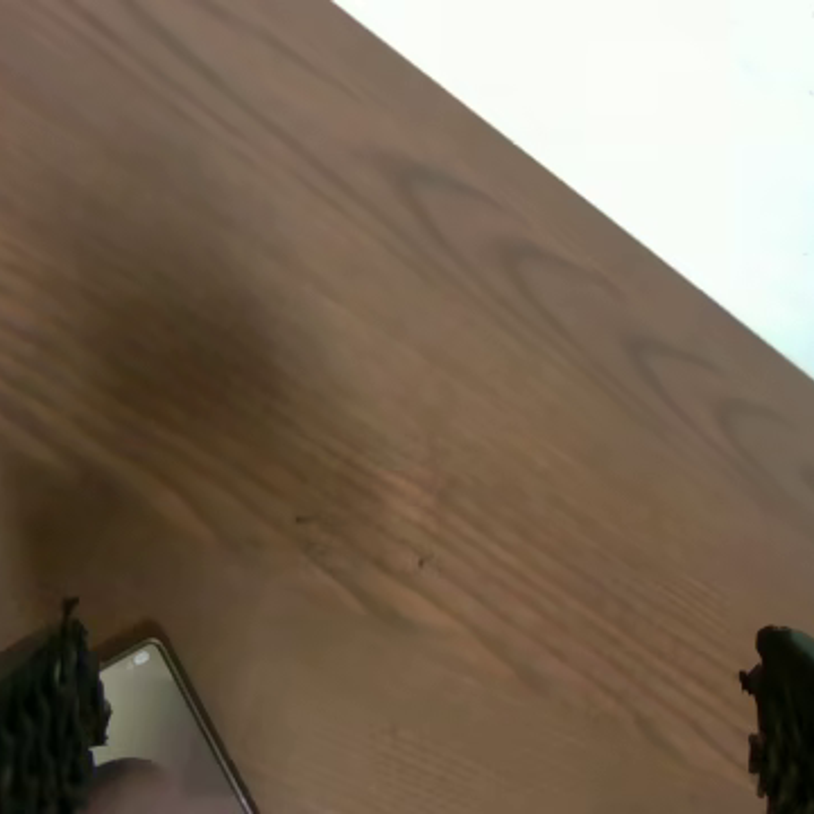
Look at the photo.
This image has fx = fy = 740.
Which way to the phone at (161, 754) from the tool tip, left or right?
left
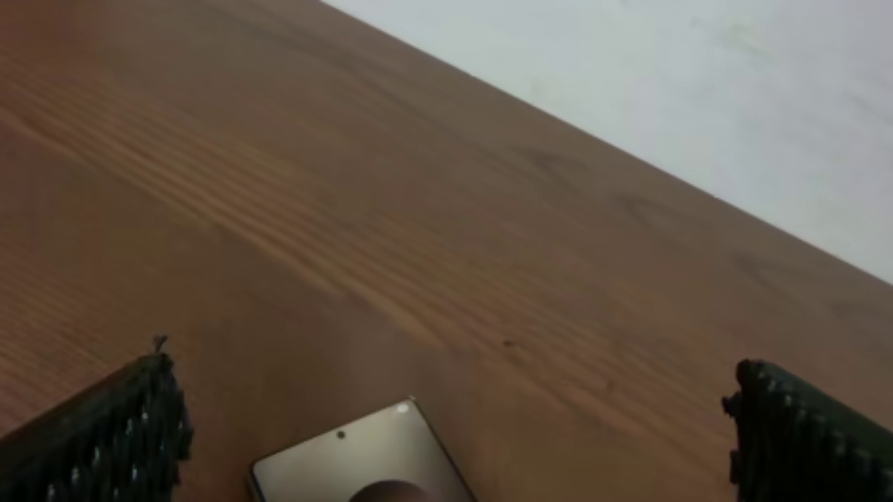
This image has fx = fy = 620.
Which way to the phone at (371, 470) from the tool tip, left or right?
left
